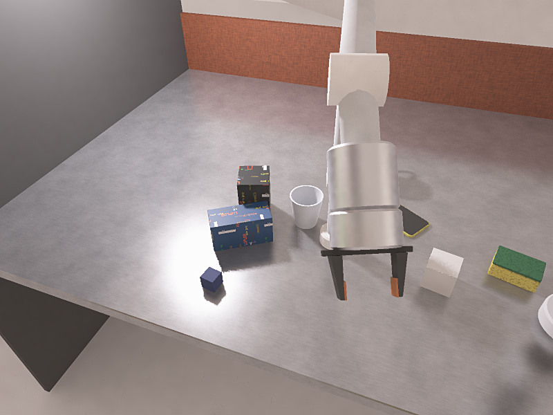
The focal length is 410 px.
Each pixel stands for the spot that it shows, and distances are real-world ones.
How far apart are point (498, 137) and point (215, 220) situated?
3.132ft

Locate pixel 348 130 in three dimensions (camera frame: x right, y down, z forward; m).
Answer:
(0.071, -0.076, 0.405)

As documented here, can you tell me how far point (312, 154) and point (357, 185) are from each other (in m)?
0.875

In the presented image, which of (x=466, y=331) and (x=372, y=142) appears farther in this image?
(x=466, y=331)

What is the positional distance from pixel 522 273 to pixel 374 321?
0.322m

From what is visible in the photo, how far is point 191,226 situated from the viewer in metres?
1.010

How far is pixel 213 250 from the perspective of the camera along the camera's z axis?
3.088ft

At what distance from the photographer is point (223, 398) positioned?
137.2cm

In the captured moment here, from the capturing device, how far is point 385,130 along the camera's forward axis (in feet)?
4.421

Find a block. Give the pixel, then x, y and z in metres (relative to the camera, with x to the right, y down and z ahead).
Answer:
(442, 272), at (0.326, 0.127, 0.808)

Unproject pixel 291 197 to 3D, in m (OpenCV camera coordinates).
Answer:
(0.035, -0.023, 0.959)

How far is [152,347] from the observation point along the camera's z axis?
1.518 m

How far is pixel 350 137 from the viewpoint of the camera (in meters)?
0.402

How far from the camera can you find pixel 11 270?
911 mm

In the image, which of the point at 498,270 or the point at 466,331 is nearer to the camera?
the point at 466,331

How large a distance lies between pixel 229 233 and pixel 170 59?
1013 mm

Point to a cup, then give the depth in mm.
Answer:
[306,213], 953 mm

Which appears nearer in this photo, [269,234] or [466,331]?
[466,331]

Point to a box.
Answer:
(240, 225)

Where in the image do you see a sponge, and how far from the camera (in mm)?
(517, 268), 840 mm

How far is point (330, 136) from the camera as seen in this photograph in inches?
52.11
